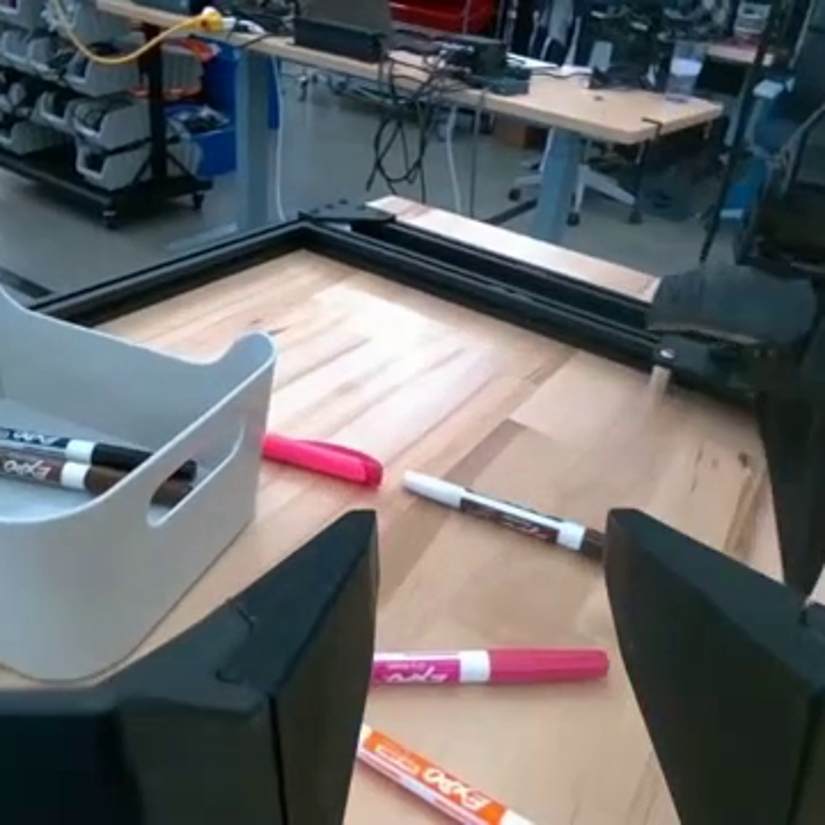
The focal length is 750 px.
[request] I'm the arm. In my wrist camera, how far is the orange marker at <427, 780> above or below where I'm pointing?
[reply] 133 millimetres down
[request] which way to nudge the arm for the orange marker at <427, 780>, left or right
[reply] left
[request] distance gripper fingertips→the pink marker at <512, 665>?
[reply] 179 millimetres
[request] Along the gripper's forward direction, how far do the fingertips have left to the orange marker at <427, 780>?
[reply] 86 millimetres
